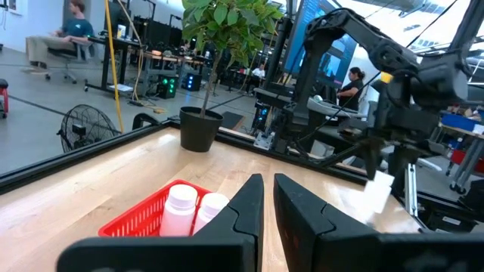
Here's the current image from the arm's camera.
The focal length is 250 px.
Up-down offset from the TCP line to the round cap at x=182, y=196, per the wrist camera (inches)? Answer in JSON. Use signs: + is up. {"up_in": -4.6}
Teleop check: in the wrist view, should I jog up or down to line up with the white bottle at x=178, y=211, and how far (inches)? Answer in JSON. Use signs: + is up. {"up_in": -5.1}
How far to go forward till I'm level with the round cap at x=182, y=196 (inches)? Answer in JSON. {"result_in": 6.5}
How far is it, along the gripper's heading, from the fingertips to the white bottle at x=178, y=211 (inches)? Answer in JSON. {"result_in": 6.0}
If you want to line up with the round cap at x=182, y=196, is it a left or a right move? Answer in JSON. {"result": "left"}
